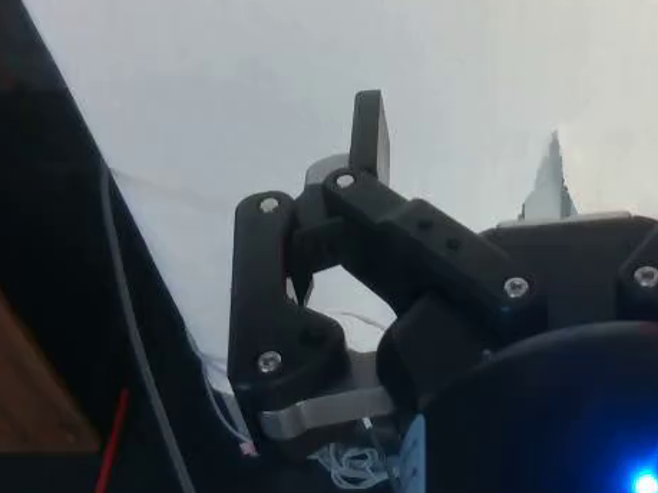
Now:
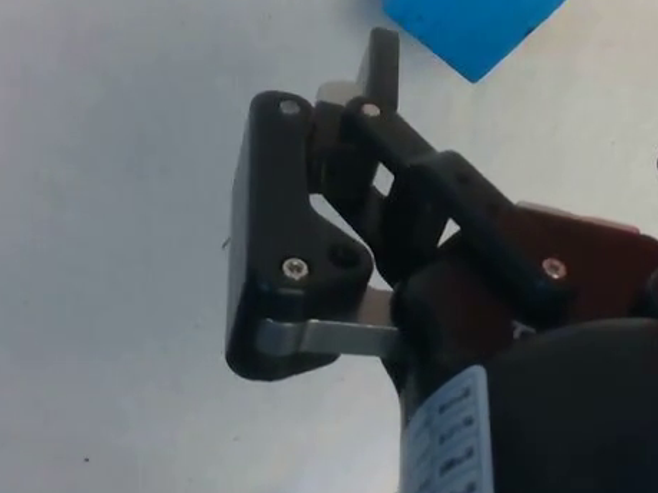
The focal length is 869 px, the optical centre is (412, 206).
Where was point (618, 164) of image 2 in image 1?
[627, 22]
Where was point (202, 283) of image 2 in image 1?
[348, 127]
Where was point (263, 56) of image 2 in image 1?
out of view
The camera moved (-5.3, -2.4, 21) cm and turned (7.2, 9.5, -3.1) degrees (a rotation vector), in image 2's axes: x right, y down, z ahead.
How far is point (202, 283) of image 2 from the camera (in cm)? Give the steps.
Same point in image 1: (348, 127)
Lens distortion: small
Corrected for the turn = (348, 127) rotated by (-7.2, -9.5, 3.1) degrees = (202, 229)
Disparity in y = 229 - 283 = -54 px
Pixels from centre = 229 - 206 = 23 px
Depth = (focal length · move down - pixels from centre · move ahead) / disparity = (869 · (-2.4) - 23 · 21) / (-54) = (-2085.6 - 483) / (-54) = -2568.6 / (-54) = 47.6 cm
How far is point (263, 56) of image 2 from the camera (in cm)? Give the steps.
Same point in image 1: out of view, so can't triangulate
Depth ≈ 39.1 cm
